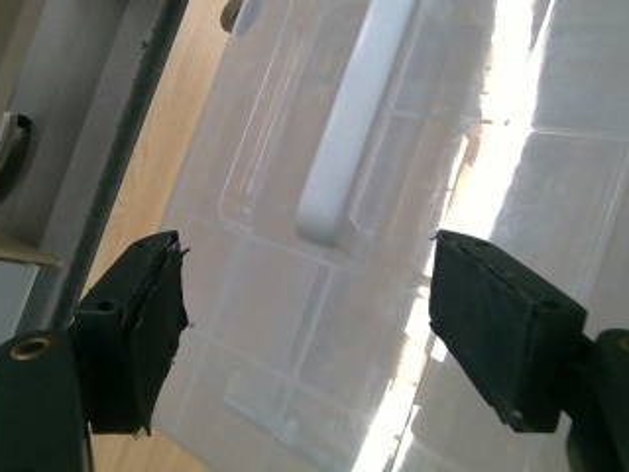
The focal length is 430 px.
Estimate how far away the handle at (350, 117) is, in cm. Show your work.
Actual size ≈ 1.1 cm
Edges: (332, 111), (372, 124)
Size in the image = √((372 - 332)² + (124 - 111)²) = 42 px
Distance from the camera = focal length × actual size / size in the image = 430 × 1.1 / 42 = 11.3 cm
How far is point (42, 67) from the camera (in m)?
1.788
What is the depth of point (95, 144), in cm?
151.0
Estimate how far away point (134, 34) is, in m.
1.528
